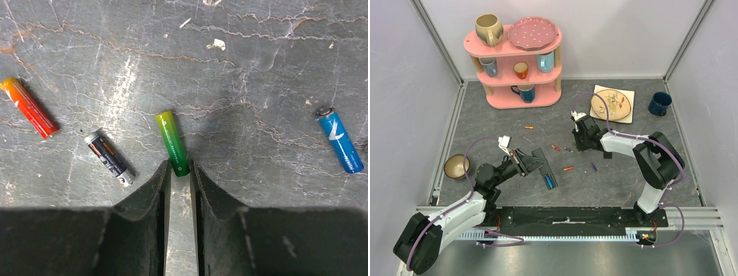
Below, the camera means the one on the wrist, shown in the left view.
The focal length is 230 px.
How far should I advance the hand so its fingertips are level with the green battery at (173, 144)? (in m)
0.007 meters from the fingertips.
